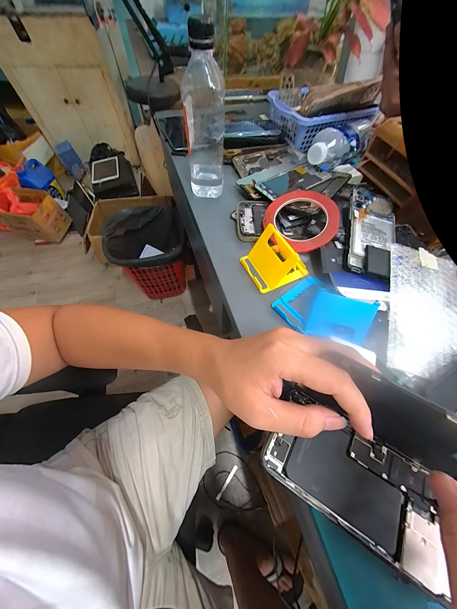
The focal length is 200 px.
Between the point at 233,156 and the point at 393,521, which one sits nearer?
the point at 393,521

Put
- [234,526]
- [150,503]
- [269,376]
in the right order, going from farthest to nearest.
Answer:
[234,526] → [150,503] → [269,376]

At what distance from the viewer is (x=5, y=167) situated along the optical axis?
4.375 feet

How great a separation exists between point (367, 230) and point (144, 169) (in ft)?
5.921

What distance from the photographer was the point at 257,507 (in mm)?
697

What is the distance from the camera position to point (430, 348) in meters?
0.233

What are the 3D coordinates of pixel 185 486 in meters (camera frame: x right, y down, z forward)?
(-0.083, 0.347, 0.384)

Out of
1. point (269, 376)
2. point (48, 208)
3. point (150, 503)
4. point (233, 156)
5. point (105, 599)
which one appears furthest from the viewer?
point (48, 208)

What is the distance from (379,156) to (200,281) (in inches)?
35.75

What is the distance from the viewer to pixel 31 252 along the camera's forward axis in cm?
123.4

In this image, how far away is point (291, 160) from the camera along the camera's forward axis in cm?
41.4

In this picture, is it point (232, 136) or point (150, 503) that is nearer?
point (150, 503)

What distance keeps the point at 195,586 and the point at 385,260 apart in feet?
1.991

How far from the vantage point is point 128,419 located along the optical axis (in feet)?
1.320

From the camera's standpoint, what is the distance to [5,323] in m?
0.227

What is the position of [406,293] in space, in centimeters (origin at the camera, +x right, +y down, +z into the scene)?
(22.6, -1.4, 25.6)

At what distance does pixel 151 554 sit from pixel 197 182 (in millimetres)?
628

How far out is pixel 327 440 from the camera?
0.604 ft

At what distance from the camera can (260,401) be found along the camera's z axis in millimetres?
161

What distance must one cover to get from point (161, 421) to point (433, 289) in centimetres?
48.4

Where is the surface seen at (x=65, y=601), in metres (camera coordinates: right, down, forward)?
(-0.164, 0.298, 0.202)

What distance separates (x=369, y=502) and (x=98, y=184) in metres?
1.694

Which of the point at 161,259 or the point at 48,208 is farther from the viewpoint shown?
the point at 48,208
